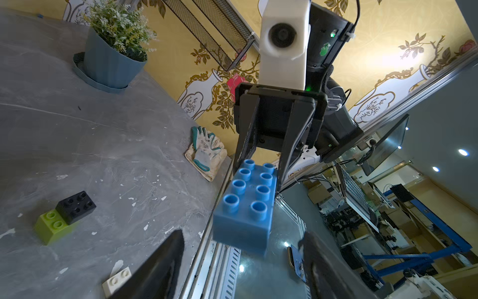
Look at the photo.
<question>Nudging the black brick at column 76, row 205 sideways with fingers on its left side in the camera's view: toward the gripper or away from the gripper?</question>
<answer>toward the gripper</answer>
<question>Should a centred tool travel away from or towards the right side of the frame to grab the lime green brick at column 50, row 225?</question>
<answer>away from</answer>
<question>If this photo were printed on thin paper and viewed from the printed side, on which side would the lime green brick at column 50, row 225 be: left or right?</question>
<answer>left</answer>
